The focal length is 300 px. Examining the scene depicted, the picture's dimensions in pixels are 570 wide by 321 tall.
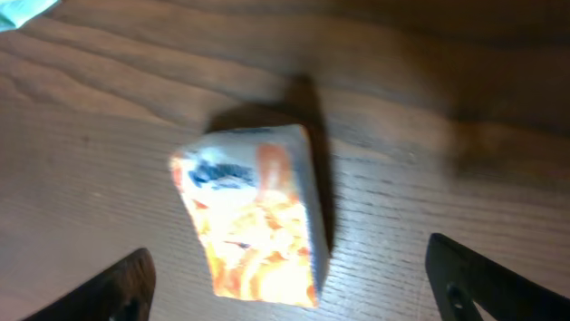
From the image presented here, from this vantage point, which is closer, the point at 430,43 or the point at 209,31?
the point at 430,43

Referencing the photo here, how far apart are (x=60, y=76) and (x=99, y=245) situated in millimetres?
110

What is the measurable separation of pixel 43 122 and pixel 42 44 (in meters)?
0.046

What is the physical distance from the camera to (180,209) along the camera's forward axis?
0.162 meters

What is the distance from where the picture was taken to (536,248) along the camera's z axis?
0.113 metres

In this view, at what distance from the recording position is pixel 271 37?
0.115 meters

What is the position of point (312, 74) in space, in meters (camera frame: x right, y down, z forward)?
(0.011, -0.034, 0.116)

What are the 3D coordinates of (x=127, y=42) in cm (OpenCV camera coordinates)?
(-7.4, -5.5, 13.5)

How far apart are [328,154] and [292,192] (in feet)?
0.097

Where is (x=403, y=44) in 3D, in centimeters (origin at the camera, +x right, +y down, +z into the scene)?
(4.2, -4.1, 10.3)

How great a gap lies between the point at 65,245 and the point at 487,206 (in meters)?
0.257

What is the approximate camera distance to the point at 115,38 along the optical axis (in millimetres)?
136

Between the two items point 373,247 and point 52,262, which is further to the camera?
point 52,262

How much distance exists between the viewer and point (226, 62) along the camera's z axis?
12.4 centimetres

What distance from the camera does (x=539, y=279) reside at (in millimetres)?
116

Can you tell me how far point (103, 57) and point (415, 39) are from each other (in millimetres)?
140

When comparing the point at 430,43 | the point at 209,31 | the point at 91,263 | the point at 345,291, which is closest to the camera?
the point at 430,43

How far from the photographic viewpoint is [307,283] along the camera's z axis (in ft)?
0.382

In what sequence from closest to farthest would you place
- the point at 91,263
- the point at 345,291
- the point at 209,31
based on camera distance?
the point at 209,31 → the point at 345,291 → the point at 91,263

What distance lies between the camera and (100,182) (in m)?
0.173

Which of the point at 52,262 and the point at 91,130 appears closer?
the point at 91,130

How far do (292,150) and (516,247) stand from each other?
0.096m

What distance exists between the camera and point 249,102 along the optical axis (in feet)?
0.418
